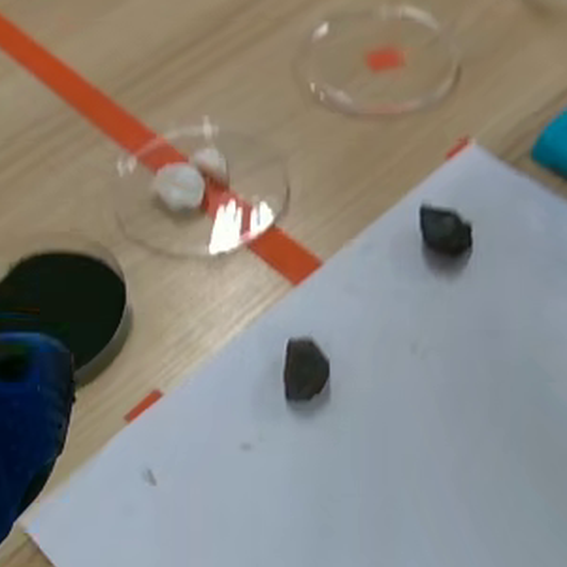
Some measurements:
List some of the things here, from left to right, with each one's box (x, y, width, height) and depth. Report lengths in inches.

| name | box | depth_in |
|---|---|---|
| clear plastic cup | [111, 117, 179, 141] | 14.8 |
| white stone | [153, 164, 52, 49] | 14.6 |
| white stone | [190, 145, 38, 40] | 15.0 |
| dark gray rock | [284, 337, 46, 64] | 12.5 |
| clear plastic cup | [296, 4, 166, 113] | 17.0 |
| dark gray rock | [420, 205, 53, 53] | 13.9 |

